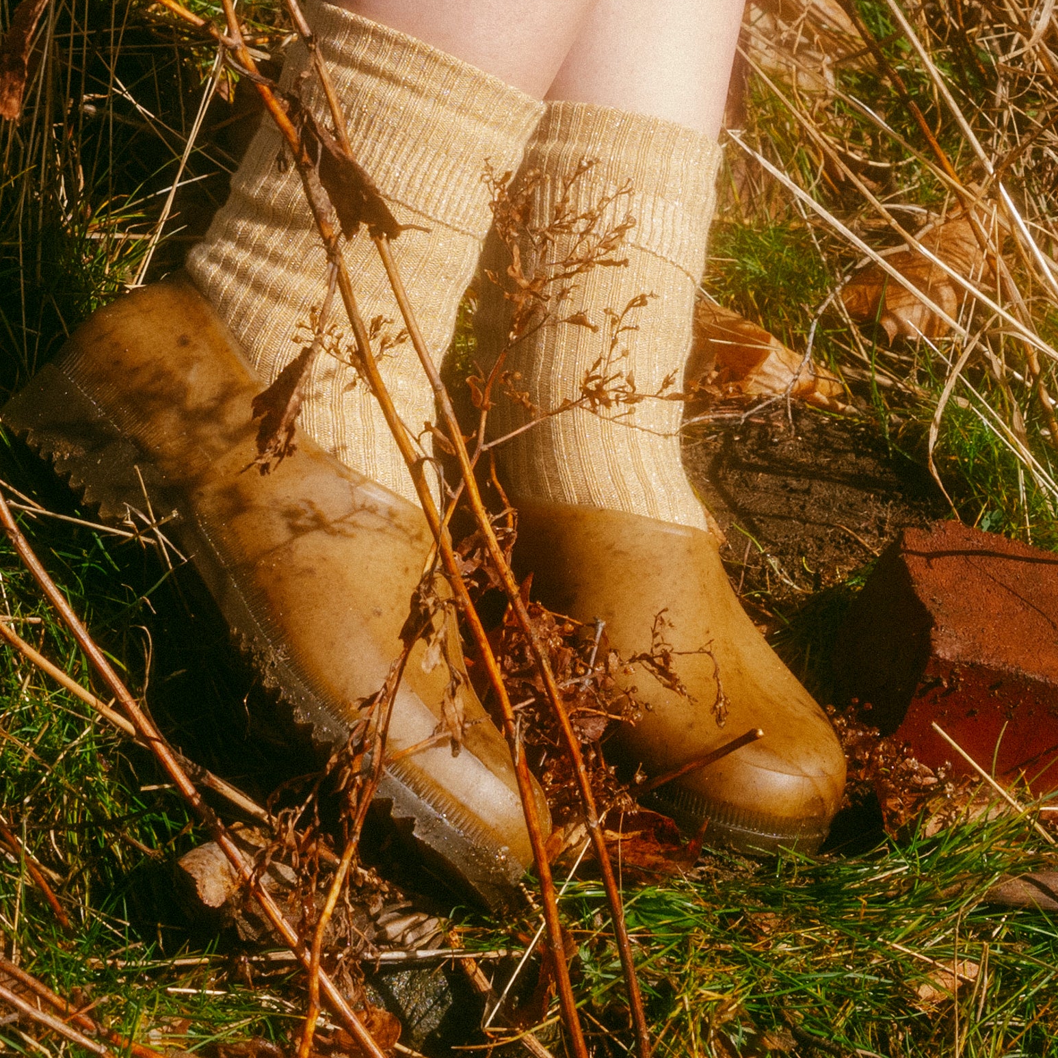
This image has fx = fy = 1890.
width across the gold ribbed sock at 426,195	9.2 centimeters
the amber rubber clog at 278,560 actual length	24.9 centimeters
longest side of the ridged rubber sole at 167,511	25.3 centimeters
